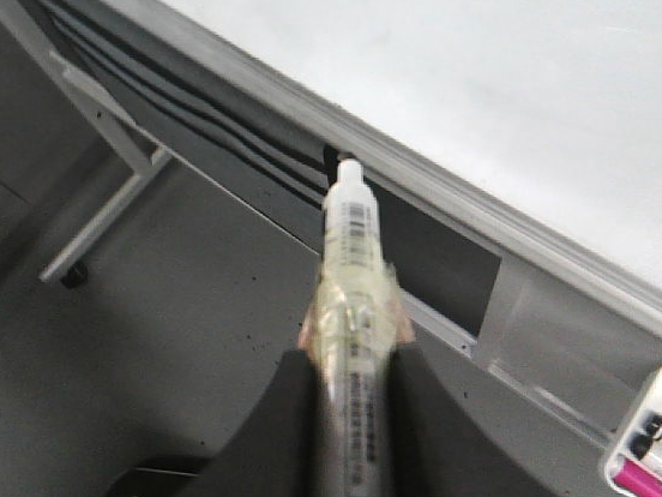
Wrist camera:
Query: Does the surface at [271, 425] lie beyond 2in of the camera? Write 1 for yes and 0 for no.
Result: 1
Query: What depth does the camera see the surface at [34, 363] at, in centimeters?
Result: ~123.5cm
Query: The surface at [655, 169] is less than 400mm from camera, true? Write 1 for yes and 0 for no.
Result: 1
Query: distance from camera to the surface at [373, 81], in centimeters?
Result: ~27.2cm
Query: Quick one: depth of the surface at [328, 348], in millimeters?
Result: ~110mm
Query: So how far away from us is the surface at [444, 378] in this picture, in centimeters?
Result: ~109.1cm
